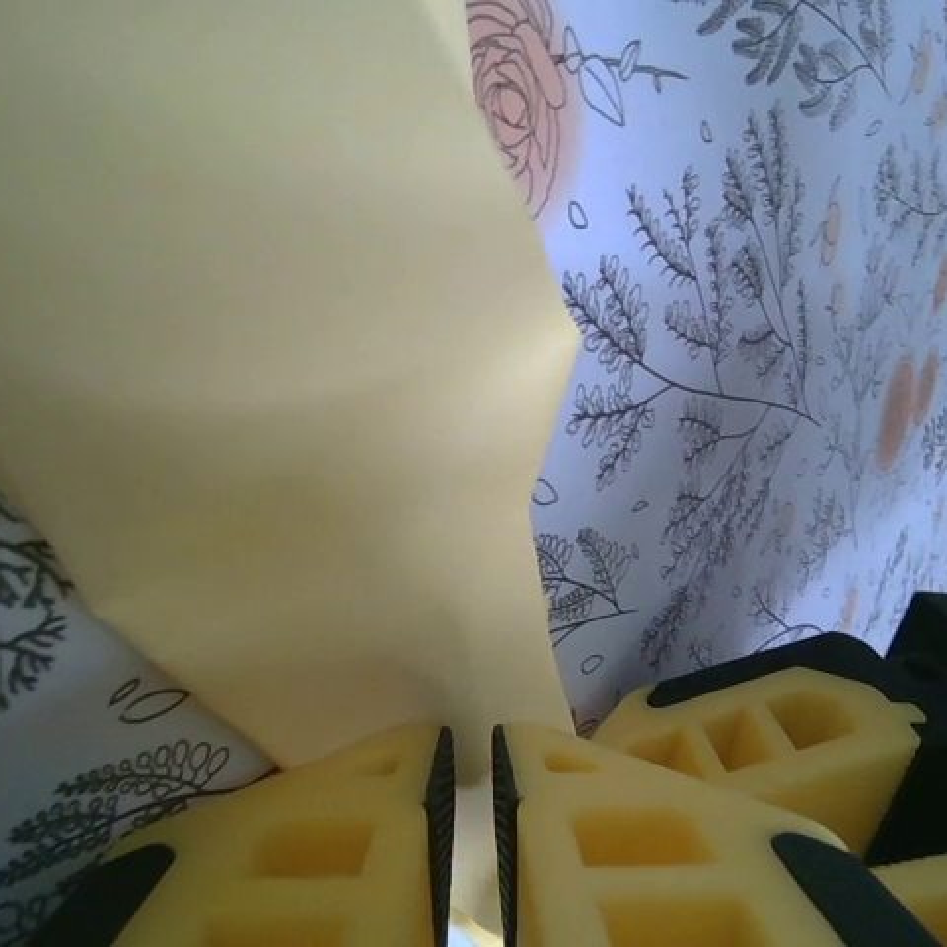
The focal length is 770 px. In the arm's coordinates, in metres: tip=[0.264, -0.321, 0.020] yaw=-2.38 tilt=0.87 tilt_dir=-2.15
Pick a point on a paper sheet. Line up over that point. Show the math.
Paper sheet: at (214, 358)
Where the gripper would land: (447, 743)
Error right in the image ≈ -0.025 m
Error up in the image ≈ 0.050 m
Image right, in the arm's axes = (cos(yaw), sin(yaw)) = (cos(-2.38), sin(-2.38)) = (-0.724, -0.690)
Image up, in the arm's axes = (-sin(yaw), cos(yaw)) = (0.690, -0.724)
Move = error right × image right + error up × image up = -0.025 × (-0.724, -0.690) + 0.050 × (0.690, -0.724) = (0.053, -0.019) m
Goal = tip + move = (0.264, -0.321) + (0.053, -0.019) = (0.317, -0.340) m
Distance to move = √(0.053² + (-0.019)²) = 0.056 m
Lined up to begin with (within 0.02 m)? 0.056 ≥ 0.02, so no
